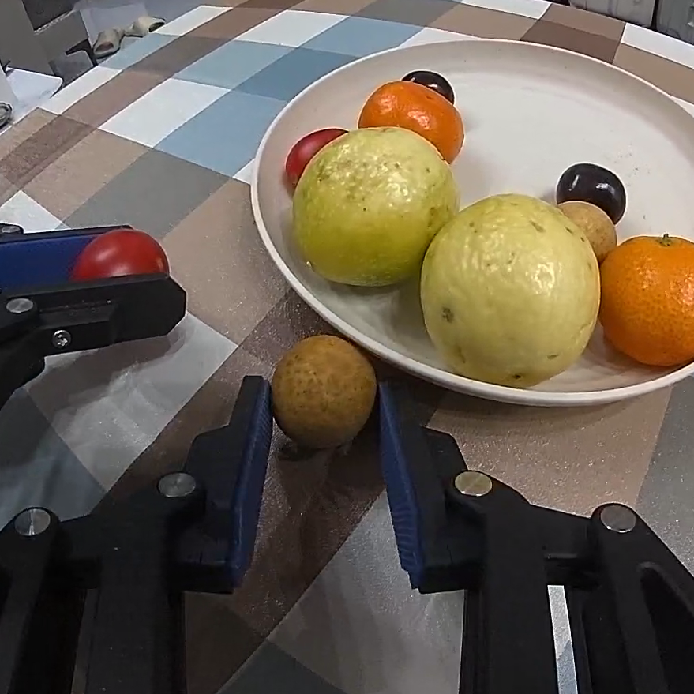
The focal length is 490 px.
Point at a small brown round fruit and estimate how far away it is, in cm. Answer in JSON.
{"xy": [322, 384], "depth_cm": 11.2}
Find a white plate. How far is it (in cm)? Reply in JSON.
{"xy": [542, 109], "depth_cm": 20.7}
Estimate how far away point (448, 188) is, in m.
0.132
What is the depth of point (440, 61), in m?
0.223
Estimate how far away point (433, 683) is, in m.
0.083
